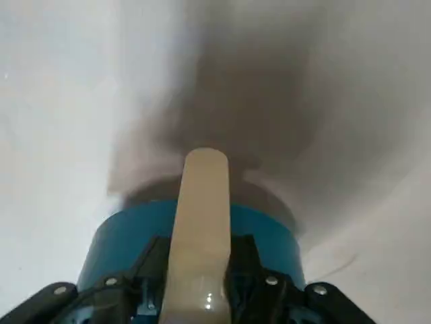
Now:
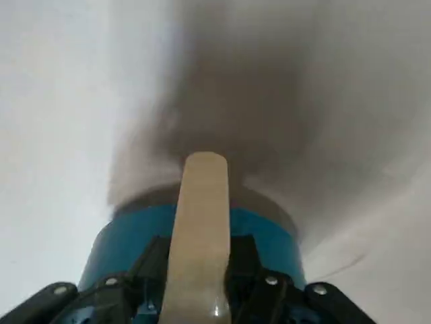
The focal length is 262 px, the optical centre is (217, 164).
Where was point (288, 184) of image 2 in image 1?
[288, 179]
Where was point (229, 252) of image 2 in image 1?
on the gripper
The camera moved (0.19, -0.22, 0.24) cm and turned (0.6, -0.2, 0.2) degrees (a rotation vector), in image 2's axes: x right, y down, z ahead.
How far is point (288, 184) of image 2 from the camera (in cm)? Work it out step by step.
Match in image 1: (288, 179)
Lens distortion: small
Without the rotation = (288, 179) rotated by (-0.6, 0.2, -0.2) degrees = (289, 182)
Parallax in y = 182 - 184 = -2 px, too small to triangulate
Estimated depth ≈ 24.2 cm
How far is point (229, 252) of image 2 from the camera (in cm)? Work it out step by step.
Match in image 1: it moves with the camera, so can't triangulate
Estimated depth ≈ 11.9 cm
